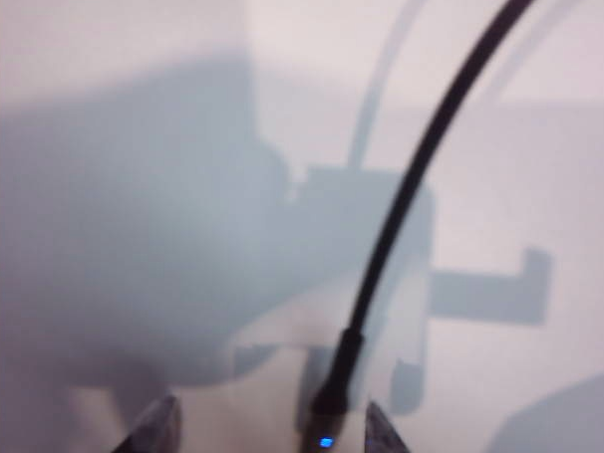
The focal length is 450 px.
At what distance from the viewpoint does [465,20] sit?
101mm

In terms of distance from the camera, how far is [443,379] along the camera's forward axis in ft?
0.40

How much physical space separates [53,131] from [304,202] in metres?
0.06

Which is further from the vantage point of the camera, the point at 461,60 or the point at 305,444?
the point at 305,444

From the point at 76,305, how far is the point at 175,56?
71 millimetres

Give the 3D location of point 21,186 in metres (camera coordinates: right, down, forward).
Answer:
(-0.071, -0.010, 0.117)

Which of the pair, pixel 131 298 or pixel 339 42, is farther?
pixel 131 298

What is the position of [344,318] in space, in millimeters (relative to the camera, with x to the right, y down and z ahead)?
(11, 24, 120)

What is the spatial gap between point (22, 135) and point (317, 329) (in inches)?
3.50

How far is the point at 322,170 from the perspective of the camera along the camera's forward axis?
0.365 feet

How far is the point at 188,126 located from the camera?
0.11 metres

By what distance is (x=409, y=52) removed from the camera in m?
0.10

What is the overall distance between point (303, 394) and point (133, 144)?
3.17 inches

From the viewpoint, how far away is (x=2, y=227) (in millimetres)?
121

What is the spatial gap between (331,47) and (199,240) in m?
0.06

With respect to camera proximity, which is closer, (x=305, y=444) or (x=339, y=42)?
(x=339, y=42)

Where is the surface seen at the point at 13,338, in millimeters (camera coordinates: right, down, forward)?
(-81, 31, 129)

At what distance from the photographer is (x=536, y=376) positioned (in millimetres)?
120

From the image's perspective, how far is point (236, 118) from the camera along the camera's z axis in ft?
0.36

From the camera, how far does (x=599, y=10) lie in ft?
0.32
